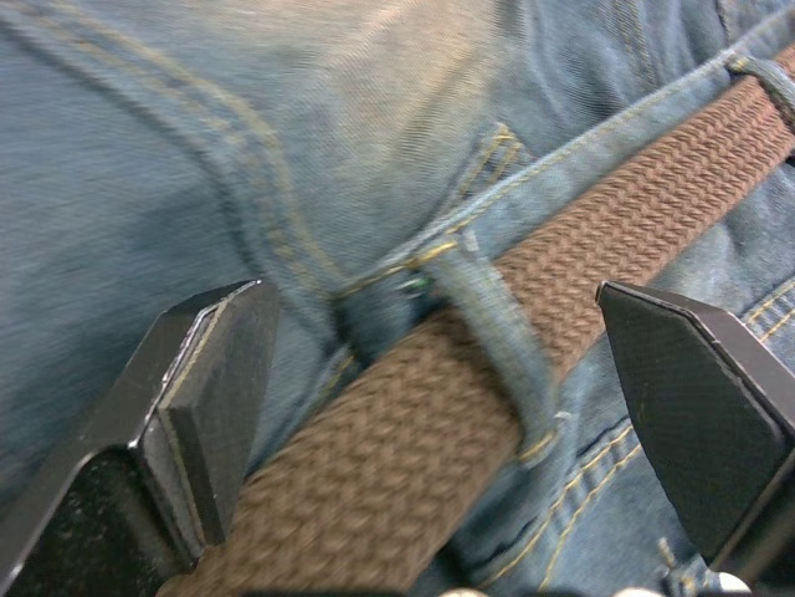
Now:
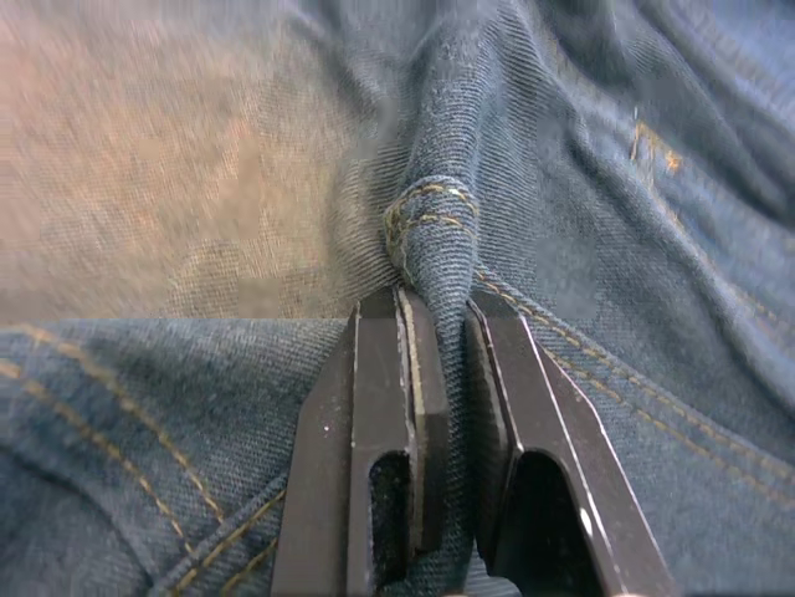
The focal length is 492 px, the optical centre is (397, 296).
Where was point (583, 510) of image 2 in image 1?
out of view
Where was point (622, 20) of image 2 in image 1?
out of view
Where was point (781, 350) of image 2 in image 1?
out of view
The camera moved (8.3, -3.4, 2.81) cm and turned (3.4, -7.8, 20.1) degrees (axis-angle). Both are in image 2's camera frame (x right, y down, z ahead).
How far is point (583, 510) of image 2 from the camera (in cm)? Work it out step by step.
Same point in image 1: out of view, so can't triangulate
Depth by eye ≈ 5.4 cm
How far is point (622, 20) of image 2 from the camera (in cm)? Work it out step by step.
Same point in image 1: out of view, so can't triangulate
Depth by eye ≈ 14.8 cm
